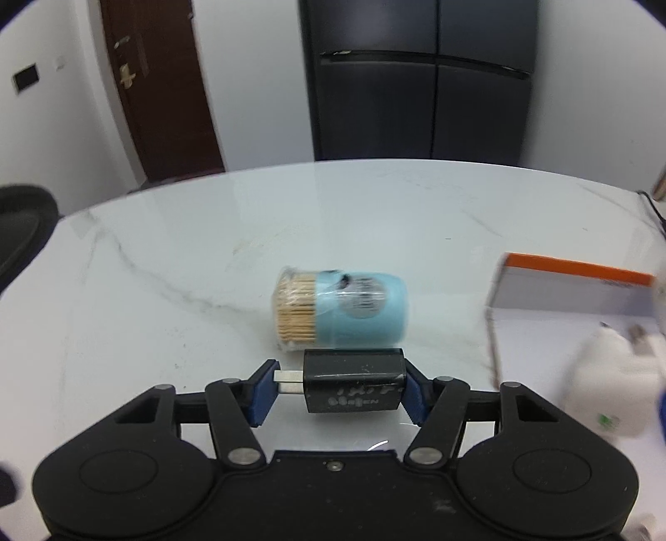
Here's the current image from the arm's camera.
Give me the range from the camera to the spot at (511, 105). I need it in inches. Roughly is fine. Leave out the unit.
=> 35
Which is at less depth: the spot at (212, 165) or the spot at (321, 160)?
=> spot at (321, 160)
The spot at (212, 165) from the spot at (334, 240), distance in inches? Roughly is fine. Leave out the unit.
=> 82
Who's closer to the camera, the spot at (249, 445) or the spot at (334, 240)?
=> spot at (249, 445)
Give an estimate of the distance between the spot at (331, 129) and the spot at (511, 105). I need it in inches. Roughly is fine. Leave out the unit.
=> 28
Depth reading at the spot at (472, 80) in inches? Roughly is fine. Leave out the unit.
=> 33
